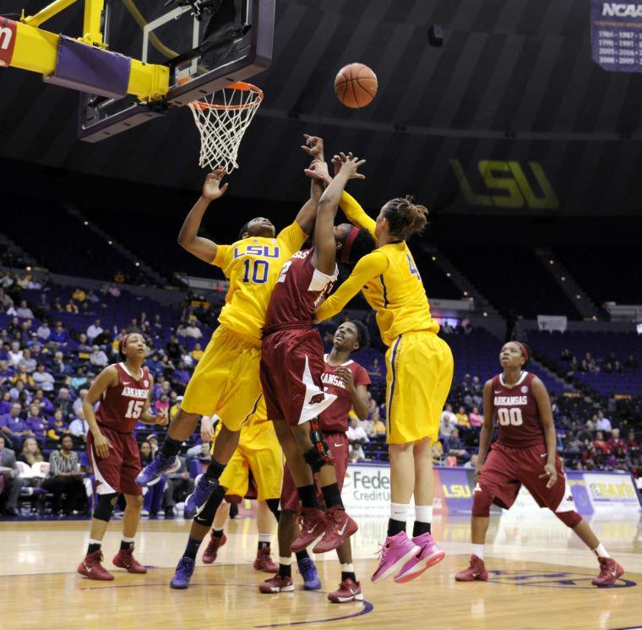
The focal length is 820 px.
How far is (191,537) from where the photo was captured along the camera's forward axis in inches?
225

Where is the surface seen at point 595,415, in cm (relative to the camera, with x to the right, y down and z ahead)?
(773, 285, 2325)

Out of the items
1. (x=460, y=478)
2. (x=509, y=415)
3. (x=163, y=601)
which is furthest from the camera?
(x=460, y=478)

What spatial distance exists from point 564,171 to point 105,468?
76.7 ft

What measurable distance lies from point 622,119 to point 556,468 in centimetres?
2152

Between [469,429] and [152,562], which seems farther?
[469,429]

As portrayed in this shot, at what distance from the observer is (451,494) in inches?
614

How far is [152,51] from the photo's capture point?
6.93m

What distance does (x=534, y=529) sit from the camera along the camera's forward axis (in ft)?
42.0

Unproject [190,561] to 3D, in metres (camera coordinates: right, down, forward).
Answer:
(-0.91, 1.71, 5.72)

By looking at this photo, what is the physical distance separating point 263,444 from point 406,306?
2360 mm

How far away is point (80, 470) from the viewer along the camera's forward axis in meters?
11.9

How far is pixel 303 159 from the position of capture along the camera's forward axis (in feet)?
84.8

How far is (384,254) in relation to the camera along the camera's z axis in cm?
526

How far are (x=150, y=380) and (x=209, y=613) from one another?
261 centimetres

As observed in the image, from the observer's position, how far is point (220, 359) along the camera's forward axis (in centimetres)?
558

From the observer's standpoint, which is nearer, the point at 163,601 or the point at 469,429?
the point at 163,601

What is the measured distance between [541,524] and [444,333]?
49.1ft

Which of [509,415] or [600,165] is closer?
[509,415]

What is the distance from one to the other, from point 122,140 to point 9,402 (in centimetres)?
1230

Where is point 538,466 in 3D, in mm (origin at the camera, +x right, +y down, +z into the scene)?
(1726, 1203, 6543)

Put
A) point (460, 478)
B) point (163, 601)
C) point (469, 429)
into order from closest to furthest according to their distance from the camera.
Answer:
point (163, 601) → point (460, 478) → point (469, 429)

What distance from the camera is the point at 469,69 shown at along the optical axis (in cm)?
2389
